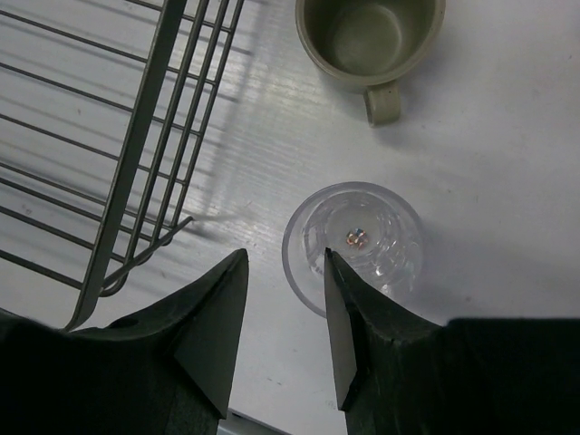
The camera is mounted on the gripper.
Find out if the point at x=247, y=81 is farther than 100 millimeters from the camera Yes.
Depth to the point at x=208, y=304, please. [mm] 90 millimeters from the camera.
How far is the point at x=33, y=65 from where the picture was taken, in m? Around 0.245 meters.
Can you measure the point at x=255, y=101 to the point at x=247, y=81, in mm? My estimate is 13 millimeters.
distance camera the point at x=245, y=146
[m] 0.230 meters, roughly.
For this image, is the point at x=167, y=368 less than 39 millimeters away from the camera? No.
